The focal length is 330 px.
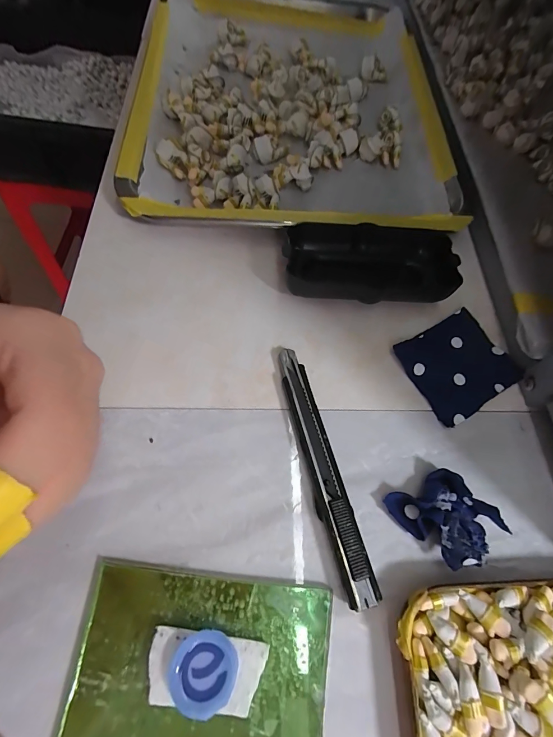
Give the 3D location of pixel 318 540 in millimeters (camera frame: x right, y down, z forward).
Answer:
(21, 87, 164)

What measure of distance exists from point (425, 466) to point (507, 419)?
6.4 centimetres

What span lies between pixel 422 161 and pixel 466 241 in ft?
0.29

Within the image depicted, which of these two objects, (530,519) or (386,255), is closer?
(530,519)

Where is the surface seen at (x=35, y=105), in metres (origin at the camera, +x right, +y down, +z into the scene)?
(-0.492, -0.537, 0.691)

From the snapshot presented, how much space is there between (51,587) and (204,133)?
0.31m

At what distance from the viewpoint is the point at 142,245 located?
23.9 centimetres

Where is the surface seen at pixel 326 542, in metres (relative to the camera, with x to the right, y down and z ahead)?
(0.025, 0.088, 0.164)

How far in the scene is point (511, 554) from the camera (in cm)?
16.7

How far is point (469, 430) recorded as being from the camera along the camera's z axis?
19.5 cm

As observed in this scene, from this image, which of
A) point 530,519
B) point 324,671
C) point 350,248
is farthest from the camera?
point 350,248

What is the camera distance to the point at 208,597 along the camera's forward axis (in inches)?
5.81

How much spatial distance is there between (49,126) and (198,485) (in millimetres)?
645

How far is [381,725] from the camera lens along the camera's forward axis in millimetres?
134

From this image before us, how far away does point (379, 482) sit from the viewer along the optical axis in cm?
17.8

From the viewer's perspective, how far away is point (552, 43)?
291mm

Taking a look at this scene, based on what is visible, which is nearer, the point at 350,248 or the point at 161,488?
the point at 161,488

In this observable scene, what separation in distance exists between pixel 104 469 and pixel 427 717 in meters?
0.18

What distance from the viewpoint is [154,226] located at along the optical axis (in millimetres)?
244

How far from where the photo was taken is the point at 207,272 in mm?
232

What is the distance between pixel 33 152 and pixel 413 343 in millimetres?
725

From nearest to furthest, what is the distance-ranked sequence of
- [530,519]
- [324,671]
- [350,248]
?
[324,671] < [530,519] < [350,248]
